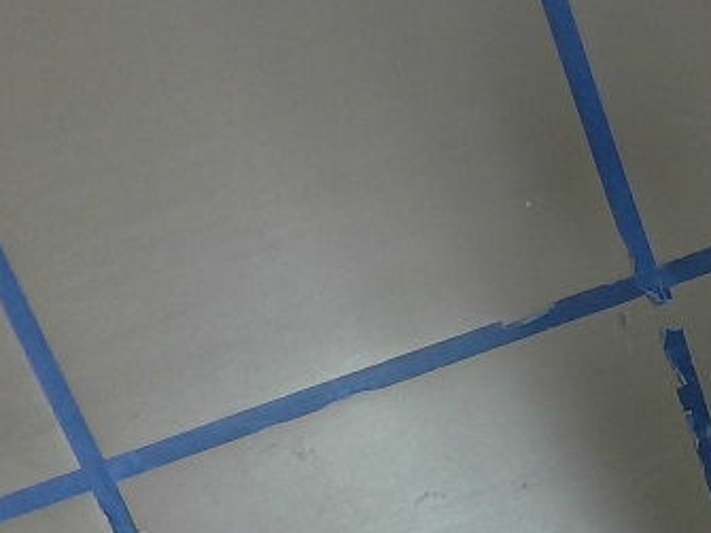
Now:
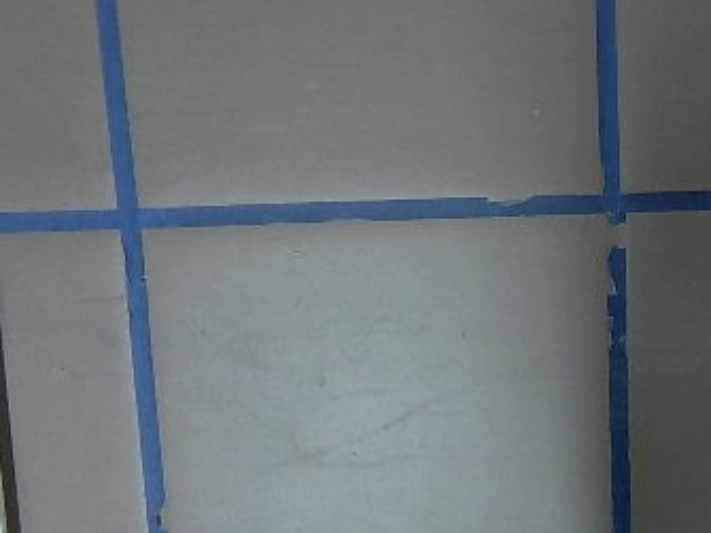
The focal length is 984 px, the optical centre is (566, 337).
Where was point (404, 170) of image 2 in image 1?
[395, 321]
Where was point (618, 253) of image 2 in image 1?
[674, 336]
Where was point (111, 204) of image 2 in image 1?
[72, 466]
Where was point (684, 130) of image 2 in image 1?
[709, 169]
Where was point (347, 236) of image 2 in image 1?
[353, 416]
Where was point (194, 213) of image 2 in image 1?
[169, 445]
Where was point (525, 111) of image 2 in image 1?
[514, 207]
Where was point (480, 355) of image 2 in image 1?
[550, 502]
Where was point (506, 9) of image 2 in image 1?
[454, 95]
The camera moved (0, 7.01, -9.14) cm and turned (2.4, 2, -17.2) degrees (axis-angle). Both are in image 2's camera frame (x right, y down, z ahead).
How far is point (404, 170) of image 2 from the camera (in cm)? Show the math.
Match in image 1: (395, 321)
Lens distortion: small
With the camera's turn undone = (395, 321) rotated by (-2.4, -2, 17.2) degrees = (366, 306)
Parallax in y = 306 - 170 = 136 px
Pixels from centre = 306 - 337 = -31 px
Depth = (focal length * move down - pixels from centre * move ahead) / parallax = (984 * 7.01 - (-31) * (-9.14)) / 136 = (6897.84 - 283.34) / 136 = 6614.5 / 136 = 48.6 cm
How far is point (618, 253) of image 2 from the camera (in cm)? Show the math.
Match in image 1: (674, 336)
Lens distortion: small
With the camera's turn undone = (674, 336) rotated by (-2.4, -2, 17.2) degrees = (629, 403)
Parallax in y = 403 - 253 = 150 px
Pixels from centre = 403 - 337 = 66 px
Depth = (focal length * move down - pixels from centre * move ahead) / parallax = (984 * 7.01 - 66 * (-9.14)) / 150 = (6897.84 - (-603.24)) / 150 = 7501.08 / 150 = 50.0 cm
